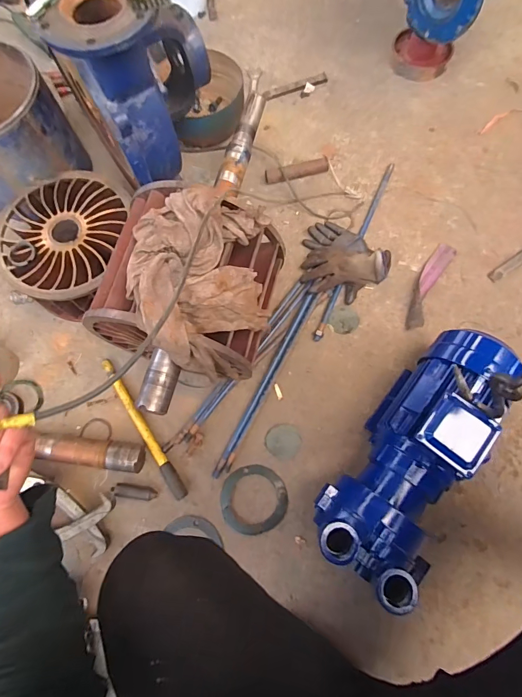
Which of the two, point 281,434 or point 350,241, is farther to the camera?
point 350,241

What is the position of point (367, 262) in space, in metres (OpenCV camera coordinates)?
(0.263, -0.213, 0.946)

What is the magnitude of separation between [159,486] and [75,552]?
0.713 feet

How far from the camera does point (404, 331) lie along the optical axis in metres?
0.929

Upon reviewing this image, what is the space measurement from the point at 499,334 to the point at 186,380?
2.504 feet

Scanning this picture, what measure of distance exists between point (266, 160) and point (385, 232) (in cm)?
39.6

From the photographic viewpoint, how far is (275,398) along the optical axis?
89.5cm

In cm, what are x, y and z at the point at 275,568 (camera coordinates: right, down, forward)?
(3.0, 46.7, 81.1)

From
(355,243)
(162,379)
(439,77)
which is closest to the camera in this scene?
(162,379)

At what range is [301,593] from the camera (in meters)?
0.794

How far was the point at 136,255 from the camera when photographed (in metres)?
0.594

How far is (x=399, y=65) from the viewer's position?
114.9 centimetres

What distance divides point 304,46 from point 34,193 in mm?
937

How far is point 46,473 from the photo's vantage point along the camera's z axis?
2.736ft

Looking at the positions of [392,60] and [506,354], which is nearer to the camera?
[506,354]

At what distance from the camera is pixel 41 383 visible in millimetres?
924

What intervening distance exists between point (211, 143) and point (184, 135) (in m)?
0.075

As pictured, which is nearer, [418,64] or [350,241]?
[350,241]

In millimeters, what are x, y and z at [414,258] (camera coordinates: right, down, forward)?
(400, -234, 995)

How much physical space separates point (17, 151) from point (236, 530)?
96.9 centimetres

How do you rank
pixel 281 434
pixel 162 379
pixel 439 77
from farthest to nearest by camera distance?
pixel 439 77 → pixel 281 434 → pixel 162 379

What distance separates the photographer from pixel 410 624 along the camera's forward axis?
77.7 cm

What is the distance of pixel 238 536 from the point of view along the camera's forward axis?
825 mm
